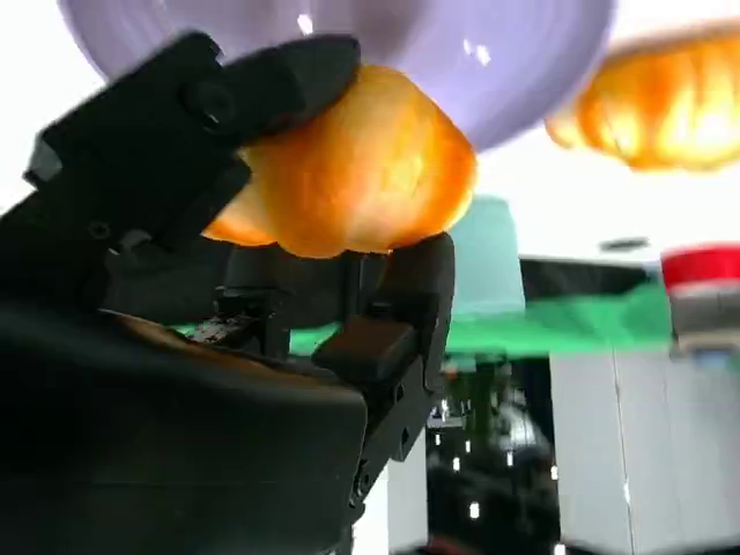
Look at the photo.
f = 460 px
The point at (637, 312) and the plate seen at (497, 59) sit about 0.85m from each other.
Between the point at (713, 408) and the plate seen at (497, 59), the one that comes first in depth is the plate seen at (497, 59).
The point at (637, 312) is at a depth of 0.89m.
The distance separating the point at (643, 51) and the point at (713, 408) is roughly 2.85m.
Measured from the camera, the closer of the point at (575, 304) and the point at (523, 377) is the point at (575, 304).
